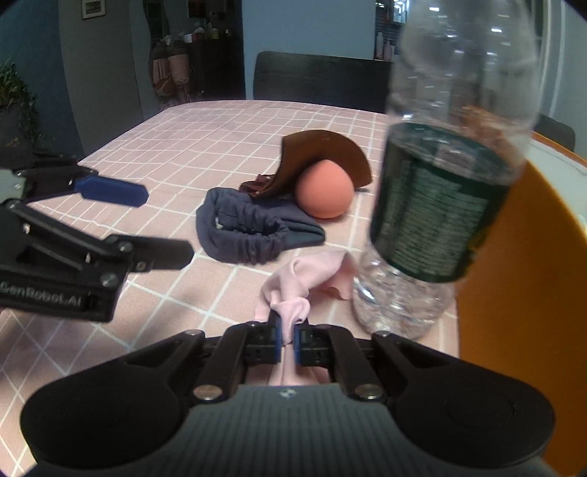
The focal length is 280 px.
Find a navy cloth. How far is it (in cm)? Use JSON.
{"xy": [237, 229], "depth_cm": 21.5}
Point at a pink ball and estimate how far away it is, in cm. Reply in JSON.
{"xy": [325, 191], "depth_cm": 22.5}
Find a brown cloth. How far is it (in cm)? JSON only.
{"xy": [306, 148], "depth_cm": 20.3}
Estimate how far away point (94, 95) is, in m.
1.614
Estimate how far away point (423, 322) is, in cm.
13.6
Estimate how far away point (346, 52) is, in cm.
145.9
